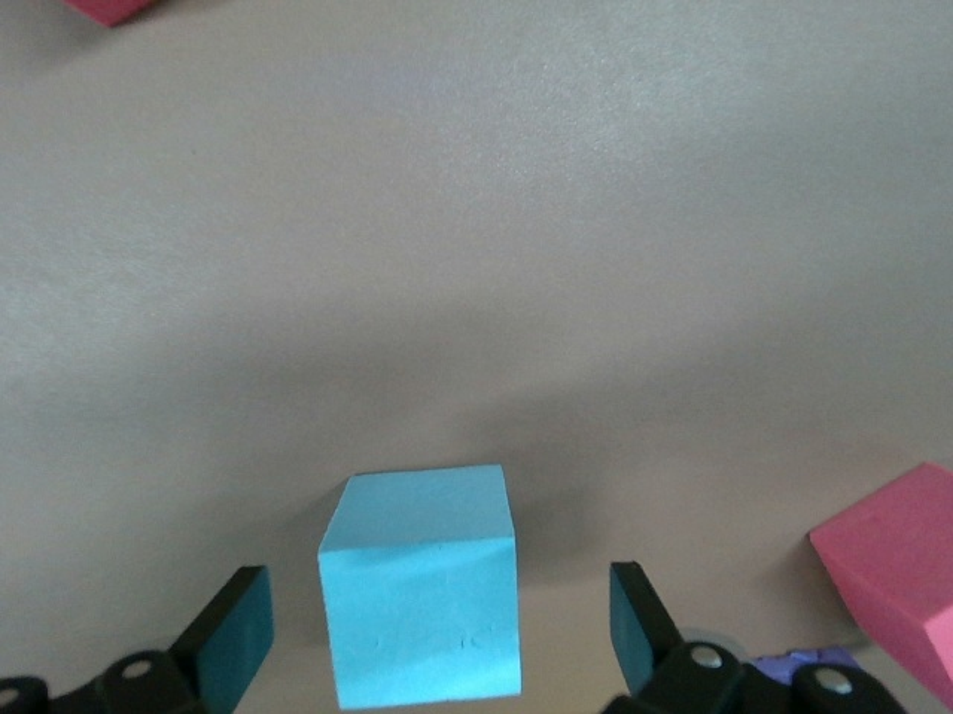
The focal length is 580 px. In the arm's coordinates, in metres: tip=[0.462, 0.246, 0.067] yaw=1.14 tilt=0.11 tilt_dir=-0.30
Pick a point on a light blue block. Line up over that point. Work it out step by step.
Light blue block: pixel (420, 588)
Going straight down, the gripper lands at: (444, 538)
Gap right in the image ≈ -0.008 m
Gap up in the image ≈ -0.014 m
Image right, in the arm's axes = (cos(yaw), sin(yaw)) = (cos(1.14), sin(1.14)) = (0.418, 0.909)
Image up, in the arm's axes = (-sin(yaw), cos(yaw)) = (-0.909, 0.418)
Move = gap right · image right + gap up · image up = -0.008 · (0.418, 0.909) + (-0.014) · (-0.909, 0.418) = (0.009, -0.013) m
Target = tip + move = (0.462, 0.246) + (0.009, -0.013) = (0.471, 0.233) m
Distance to move = √(0.009² + (-0.013)²) = 0.016 m
Lined up before moving (within 0.02 m)? 0.016 < 0.02, so yes
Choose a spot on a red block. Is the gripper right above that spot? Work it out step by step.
Red block: pixel (894, 571)
Going straight down, the gripper lands at: (444, 538)
Gap right in the image ≈ 0.165 m
Gap up in the image ≈ -0.031 m
Image right, in the arm's axes = (cos(yaw), sin(yaw)) = (cos(1.14), sin(1.14)) = (0.418, 0.909)
Image up, in the arm's axes = (-sin(yaw), cos(yaw)) = (-0.909, 0.418)
Move = gap right · image right + gap up · image up = 0.165 · (0.418, 0.909) + (-0.031) · (-0.909, 0.418) = (0.097, 0.137) m
Target = tip + move = (0.462, 0.246) + (0.097, 0.137) = (0.559, 0.383) m
Distance to move = √(0.097² + 0.137²) = 0.168 m
Lined up (within 0.02 m)? 0.168 ≥ 0.02, so no
